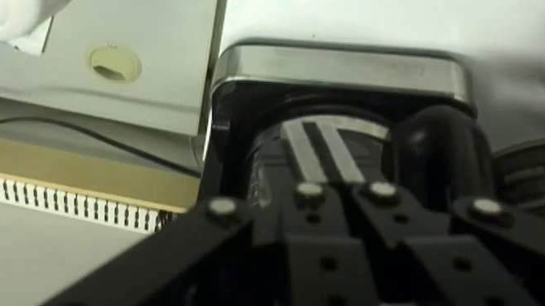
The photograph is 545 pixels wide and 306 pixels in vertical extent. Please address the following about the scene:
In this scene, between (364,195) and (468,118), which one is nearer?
(364,195)

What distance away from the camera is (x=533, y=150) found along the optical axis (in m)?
0.525

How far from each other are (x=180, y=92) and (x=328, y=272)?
0.650 metres

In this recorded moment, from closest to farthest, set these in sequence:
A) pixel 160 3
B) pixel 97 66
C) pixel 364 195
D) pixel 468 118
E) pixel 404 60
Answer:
pixel 364 195 → pixel 468 118 → pixel 404 60 → pixel 160 3 → pixel 97 66

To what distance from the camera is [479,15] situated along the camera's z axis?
433 mm

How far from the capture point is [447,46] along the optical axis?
457 mm

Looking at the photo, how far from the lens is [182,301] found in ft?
0.350

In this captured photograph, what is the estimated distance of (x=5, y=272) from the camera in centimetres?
69.1

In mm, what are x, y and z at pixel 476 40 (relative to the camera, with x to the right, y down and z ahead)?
(144, -81, 450)

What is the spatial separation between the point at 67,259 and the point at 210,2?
0.351 m

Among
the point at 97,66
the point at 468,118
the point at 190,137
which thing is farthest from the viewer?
the point at 190,137

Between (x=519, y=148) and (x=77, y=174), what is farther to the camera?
(x=77, y=174)

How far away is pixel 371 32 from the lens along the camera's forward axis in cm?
45.3

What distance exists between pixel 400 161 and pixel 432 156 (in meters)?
0.024

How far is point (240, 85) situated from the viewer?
17.62 inches

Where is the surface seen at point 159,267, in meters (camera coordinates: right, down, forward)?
(-0.019, 0.019, 0.104)

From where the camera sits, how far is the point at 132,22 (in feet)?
2.091

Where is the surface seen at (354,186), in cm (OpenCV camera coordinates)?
(1.8, 0.7, 14.1)

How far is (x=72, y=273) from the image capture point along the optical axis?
0.704m

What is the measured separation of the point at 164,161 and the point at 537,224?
0.651m

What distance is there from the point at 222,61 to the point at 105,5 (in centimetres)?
22.1

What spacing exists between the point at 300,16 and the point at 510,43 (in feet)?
0.484

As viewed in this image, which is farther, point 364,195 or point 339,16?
point 339,16
